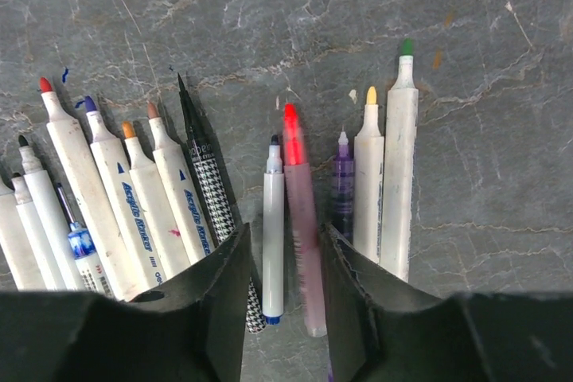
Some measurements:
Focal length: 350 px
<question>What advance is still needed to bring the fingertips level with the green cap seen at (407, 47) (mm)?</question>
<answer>approximately 57 millimetres</answer>
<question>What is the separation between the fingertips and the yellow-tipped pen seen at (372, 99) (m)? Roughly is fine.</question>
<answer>approximately 0.07 metres</answer>
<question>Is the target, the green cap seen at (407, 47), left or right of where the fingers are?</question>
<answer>right</answer>
